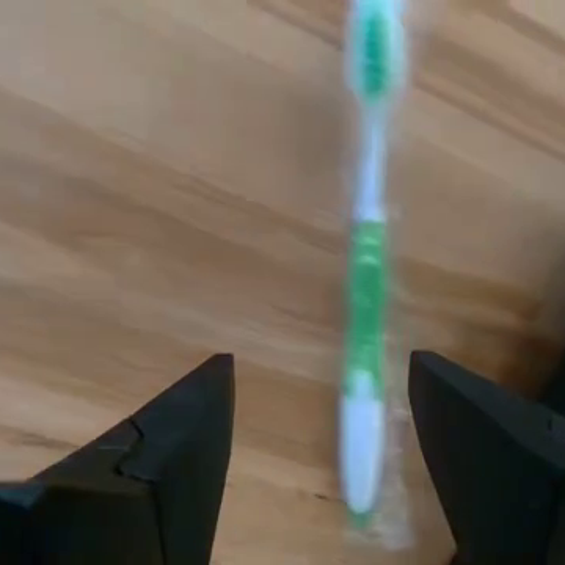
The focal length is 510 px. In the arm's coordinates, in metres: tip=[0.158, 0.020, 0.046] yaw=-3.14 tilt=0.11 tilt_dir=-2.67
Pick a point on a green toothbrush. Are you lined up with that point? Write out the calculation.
Green toothbrush: pixel (364, 269)
Spot straight below the gripper: (297, 287)
Error right in the image ≈ 0.021 m
Error up in the image ≈ 0.006 m
Image right, in the arm's axes = (cos(yaw), sin(yaw)) = (cos(-3.14), sin(-3.14)) = (-1.000, -0.002)
Image up, in the arm's axes = (-sin(yaw), cos(yaw)) = (0.002, -1.000)
Move = error right × image right + error up × image up = 0.021 × (-1.000, -0.002) + 0.006 × (0.002, -1.000) = (-0.021, -0.006) m
New position = tip + move = (0.158, 0.020) + (-0.021, -0.006) = (0.137, 0.014) m
Length of the move = √((-0.021)² + (-0.006)²) = 0.022 m
Lined up (within 0.02 m)? 0.022 ≥ 0.02, so no
